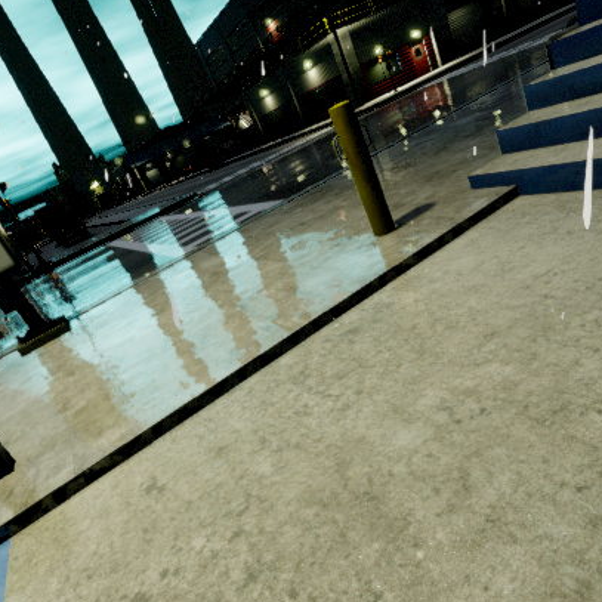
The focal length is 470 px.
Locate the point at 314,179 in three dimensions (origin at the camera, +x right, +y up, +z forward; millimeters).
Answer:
(323, 3005, 12002)

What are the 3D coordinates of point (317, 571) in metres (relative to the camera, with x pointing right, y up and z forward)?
(0.06, -0.95, 1.61)

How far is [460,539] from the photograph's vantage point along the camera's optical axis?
1.50m

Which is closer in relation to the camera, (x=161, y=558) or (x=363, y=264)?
(x=161, y=558)

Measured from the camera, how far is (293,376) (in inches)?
116

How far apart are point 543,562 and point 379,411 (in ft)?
3.35

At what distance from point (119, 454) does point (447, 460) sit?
6.53ft

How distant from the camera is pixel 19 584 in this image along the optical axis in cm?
221

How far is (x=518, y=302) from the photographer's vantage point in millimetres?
2648

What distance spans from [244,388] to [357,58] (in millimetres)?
34633

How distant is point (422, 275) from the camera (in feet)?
11.6

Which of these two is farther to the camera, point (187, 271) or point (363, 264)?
point (187, 271)

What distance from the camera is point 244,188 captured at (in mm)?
17779

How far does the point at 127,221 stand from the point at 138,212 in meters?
5.01

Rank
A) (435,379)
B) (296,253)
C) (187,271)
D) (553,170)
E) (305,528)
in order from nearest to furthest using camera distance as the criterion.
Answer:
(305,528), (435,379), (553,170), (296,253), (187,271)

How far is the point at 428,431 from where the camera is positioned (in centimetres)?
202

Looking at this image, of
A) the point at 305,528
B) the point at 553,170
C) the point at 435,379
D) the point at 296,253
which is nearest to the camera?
the point at 305,528

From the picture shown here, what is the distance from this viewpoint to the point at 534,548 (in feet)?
4.53

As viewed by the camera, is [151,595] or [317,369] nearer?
[151,595]

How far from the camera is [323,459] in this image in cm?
213

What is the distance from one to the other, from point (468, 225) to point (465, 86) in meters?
15.8

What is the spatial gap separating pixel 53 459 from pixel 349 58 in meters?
34.4

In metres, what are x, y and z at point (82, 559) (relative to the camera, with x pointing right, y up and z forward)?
(-1.04, -1.23, 2.19)
